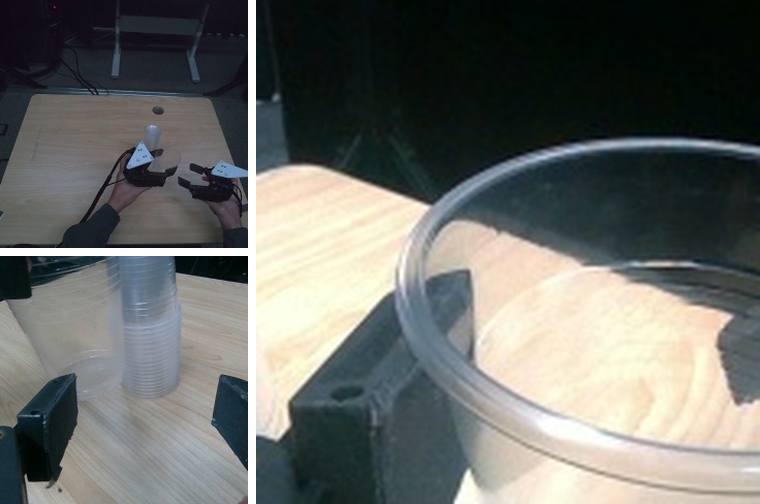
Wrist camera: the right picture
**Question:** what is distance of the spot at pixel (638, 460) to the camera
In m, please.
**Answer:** 0.06 m

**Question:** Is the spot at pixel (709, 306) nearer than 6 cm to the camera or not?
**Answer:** no

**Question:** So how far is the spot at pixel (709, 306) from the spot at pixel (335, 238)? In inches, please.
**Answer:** 15 in

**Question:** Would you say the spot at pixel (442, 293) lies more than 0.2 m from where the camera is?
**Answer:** no

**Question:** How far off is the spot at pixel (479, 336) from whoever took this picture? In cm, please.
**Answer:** 10 cm

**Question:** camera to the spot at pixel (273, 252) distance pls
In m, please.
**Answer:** 0.46 m

